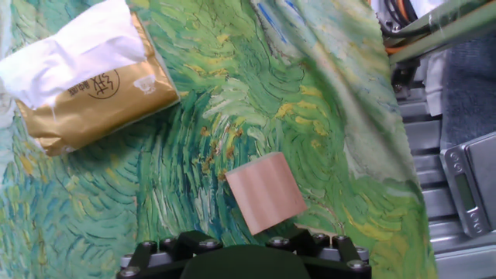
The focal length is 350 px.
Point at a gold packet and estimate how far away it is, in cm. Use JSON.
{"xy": [132, 91], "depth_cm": 32.1}
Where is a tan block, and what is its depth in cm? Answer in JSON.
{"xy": [262, 182], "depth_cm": 33.0}
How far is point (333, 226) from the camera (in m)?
0.394
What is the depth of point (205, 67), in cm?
38.5
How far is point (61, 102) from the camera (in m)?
0.313
